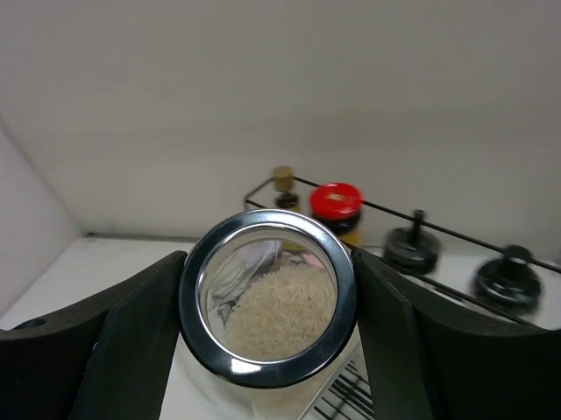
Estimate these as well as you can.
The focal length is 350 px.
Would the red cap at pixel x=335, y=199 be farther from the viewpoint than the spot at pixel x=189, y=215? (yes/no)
no
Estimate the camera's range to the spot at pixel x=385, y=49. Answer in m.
0.500
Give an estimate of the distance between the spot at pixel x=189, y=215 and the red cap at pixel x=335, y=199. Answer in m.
0.481
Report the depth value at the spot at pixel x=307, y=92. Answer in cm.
56.5
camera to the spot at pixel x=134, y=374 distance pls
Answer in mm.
95
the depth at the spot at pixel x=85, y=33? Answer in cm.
58.1
